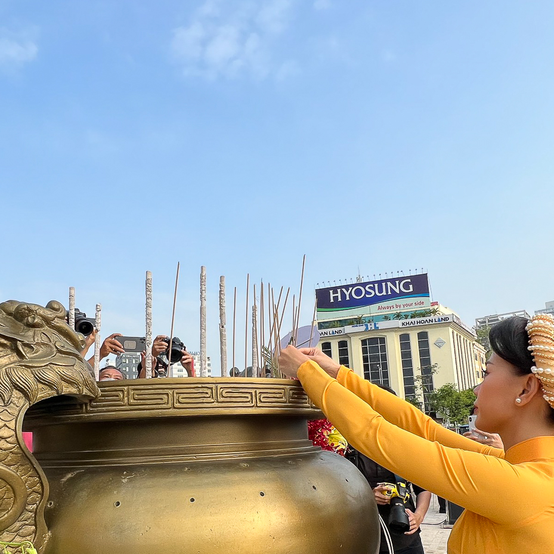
Input: What is the depth value of the incense stick located at column 172, row 320?
A: 11.9 feet B: 23.3 feet C: 6.1 feet D: 45.5 feet
Output: C
